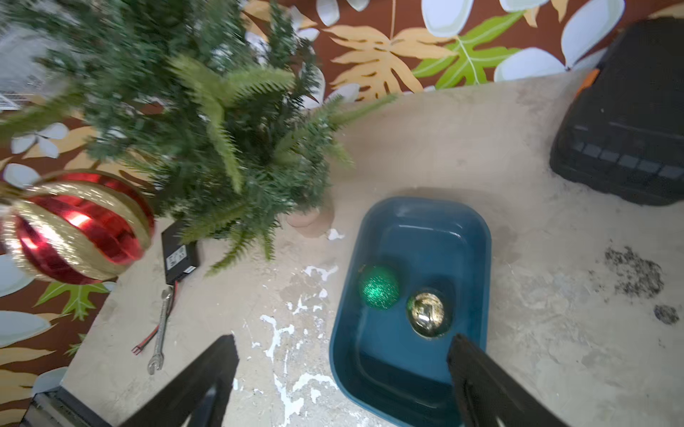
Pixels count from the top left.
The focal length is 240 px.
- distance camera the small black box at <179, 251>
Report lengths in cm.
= 52.9
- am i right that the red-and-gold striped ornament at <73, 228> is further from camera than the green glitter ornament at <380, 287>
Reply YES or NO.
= NO
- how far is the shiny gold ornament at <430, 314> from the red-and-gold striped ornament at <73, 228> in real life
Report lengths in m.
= 0.321
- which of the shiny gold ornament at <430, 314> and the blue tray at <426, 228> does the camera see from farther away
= blue tray
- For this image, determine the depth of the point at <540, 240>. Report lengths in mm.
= 323
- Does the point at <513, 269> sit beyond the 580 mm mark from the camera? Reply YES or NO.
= NO
